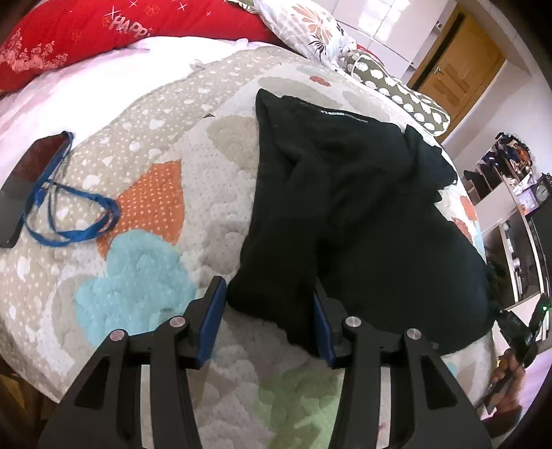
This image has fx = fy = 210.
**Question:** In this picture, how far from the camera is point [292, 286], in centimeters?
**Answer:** Approximately 11.8 centimeters.

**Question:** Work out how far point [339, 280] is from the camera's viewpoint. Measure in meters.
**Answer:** Approximately 0.144 meters.

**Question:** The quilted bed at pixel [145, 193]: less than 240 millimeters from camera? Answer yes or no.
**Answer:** Yes.

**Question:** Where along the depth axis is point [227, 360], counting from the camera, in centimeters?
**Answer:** Approximately 10.6 centimeters.

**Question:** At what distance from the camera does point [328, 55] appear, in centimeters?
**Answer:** Approximately 46.7 centimeters.

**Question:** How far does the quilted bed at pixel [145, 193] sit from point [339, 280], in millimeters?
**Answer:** Approximately 160 millimeters.

